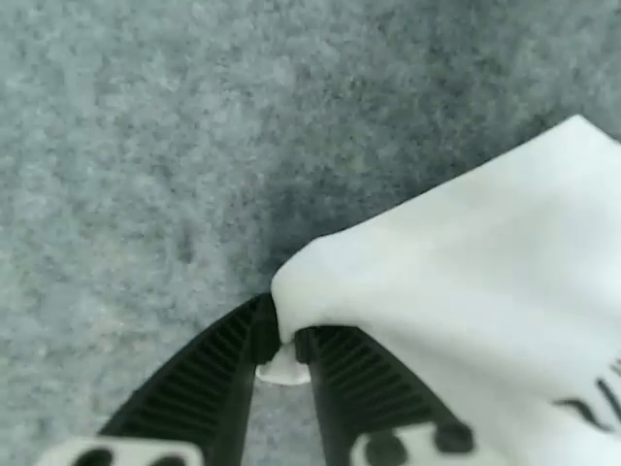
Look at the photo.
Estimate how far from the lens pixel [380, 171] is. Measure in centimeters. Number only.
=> 12.3
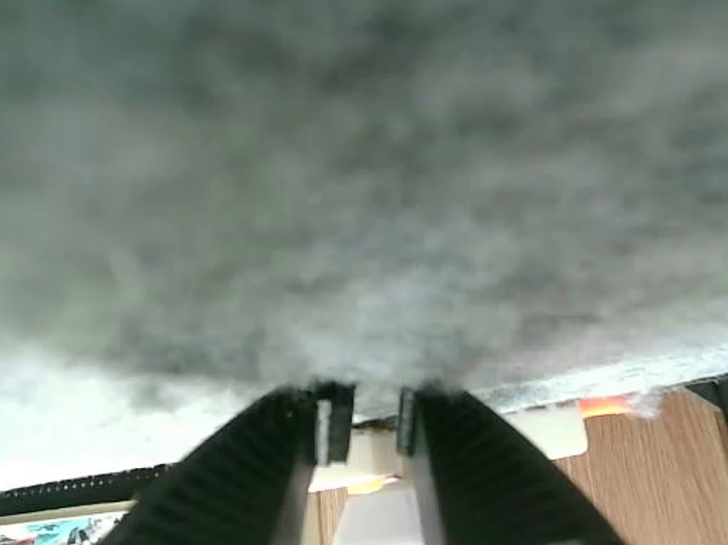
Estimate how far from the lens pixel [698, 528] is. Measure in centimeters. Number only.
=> 61.2
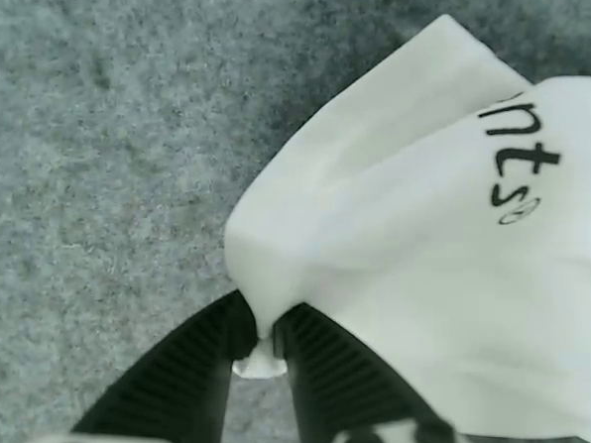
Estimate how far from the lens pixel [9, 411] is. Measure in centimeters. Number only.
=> 16.9
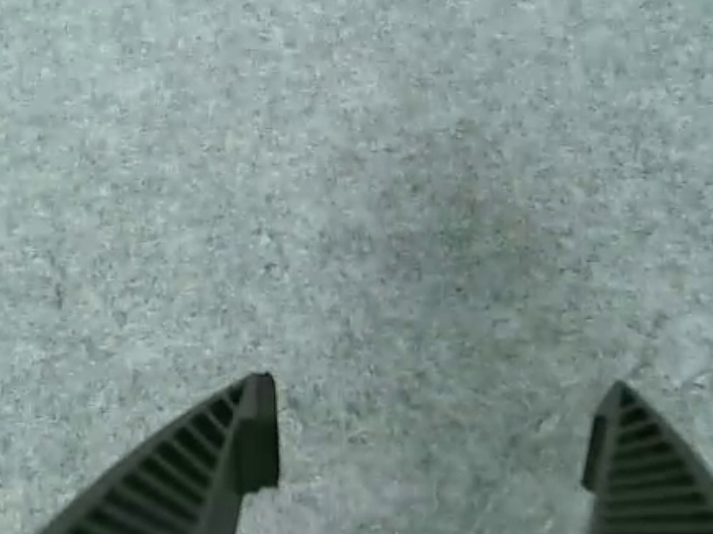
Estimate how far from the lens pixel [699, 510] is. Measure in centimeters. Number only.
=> 9.5
